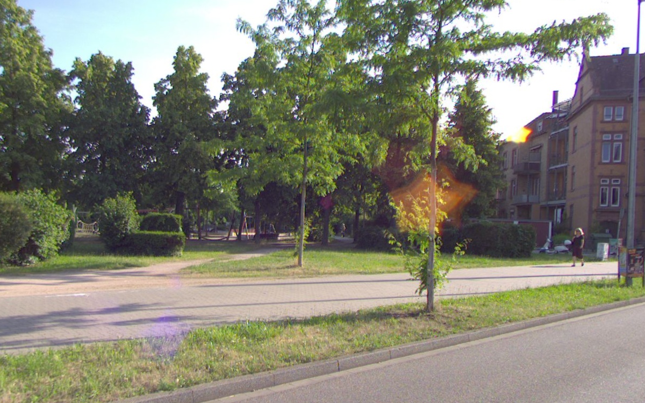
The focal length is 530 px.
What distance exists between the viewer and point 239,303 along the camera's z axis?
30.5 ft

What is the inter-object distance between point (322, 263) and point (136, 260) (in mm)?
6510

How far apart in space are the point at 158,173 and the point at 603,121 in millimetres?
38080

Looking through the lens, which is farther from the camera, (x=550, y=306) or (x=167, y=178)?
(x=167, y=178)

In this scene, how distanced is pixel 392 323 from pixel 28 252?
12.7 meters

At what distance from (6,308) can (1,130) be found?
29.6m

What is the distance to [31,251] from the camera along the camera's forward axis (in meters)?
16.2

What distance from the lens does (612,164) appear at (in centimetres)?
4993

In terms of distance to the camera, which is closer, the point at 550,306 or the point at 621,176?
the point at 550,306

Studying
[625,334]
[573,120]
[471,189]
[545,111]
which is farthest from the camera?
[545,111]

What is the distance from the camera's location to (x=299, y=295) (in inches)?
425

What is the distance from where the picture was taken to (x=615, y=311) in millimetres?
12058

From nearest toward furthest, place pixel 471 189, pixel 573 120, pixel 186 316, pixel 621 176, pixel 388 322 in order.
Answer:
pixel 186 316 → pixel 388 322 → pixel 471 189 → pixel 621 176 → pixel 573 120

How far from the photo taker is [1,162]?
26.1 metres

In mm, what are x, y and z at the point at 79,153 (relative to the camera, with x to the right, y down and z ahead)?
(-13580, -2598, 28493)

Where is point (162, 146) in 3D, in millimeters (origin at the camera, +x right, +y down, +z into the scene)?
(-9412, -3139, 30542)

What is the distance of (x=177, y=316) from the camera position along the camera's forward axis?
7861mm

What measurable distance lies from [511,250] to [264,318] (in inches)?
1008

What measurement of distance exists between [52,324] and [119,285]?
168 inches

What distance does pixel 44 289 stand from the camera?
9602 mm

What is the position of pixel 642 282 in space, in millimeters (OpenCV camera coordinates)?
(9819, 2488, 18055)

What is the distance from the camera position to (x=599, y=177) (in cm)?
5007
